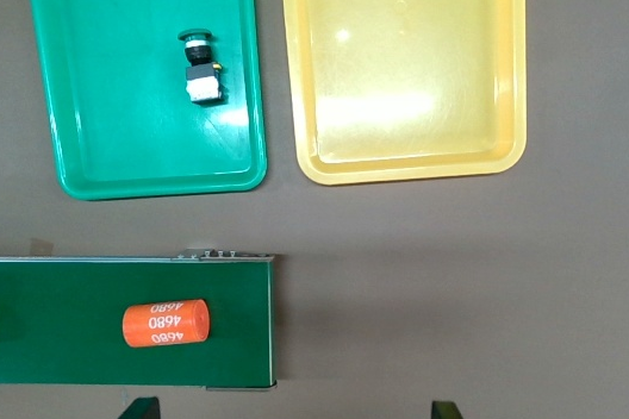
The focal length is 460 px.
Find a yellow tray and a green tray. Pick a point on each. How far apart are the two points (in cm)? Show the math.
Yellow tray: pixel (408, 45), depth ≈ 53.7 cm
Green tray: pixel (130, 136), depth ≈ 56.3 cm
Difference across the image ≈ 35.0 cm
Depth difference = 56.3 − 53.7 = 2.6 cm
Total distance = √(difference across the image² + depth difference²) = √(35.0² + 2.6²) = 35.1 cm
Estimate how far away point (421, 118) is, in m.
0.551
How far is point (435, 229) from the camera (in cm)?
57.0
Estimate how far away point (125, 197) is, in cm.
56.4
